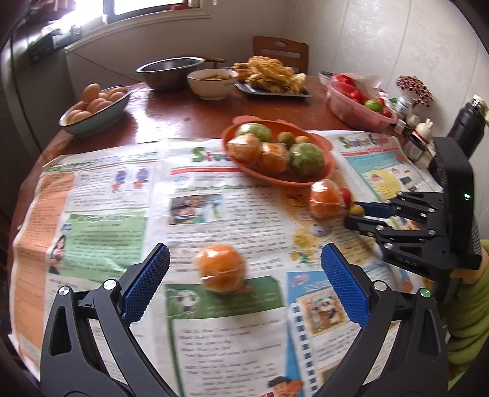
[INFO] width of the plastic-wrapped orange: 4 cm.
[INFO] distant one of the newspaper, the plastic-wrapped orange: The newspaper.
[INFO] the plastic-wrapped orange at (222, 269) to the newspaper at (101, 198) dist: 19 cm.
